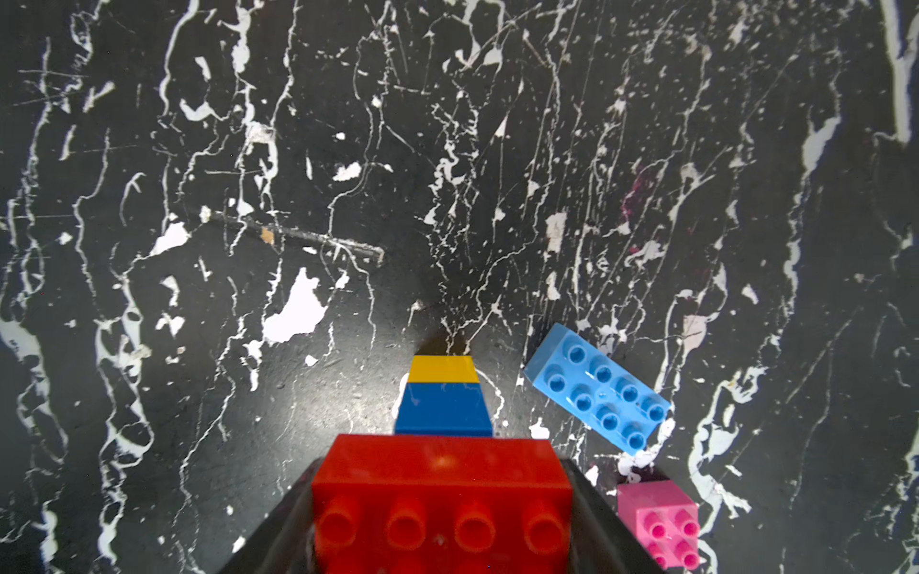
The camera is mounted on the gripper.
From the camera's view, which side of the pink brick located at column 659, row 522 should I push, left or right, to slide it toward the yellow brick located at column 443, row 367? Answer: right
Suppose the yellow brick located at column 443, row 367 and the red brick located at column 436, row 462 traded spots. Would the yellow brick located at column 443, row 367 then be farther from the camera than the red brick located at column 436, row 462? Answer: no
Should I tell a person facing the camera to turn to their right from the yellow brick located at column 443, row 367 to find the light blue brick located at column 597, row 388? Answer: no
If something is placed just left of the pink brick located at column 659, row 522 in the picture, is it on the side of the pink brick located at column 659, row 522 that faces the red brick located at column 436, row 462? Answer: yes
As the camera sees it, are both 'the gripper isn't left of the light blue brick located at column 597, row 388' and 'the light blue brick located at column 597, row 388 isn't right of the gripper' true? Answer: no
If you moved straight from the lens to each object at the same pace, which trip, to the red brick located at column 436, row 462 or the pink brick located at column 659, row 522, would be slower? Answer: the pink brick
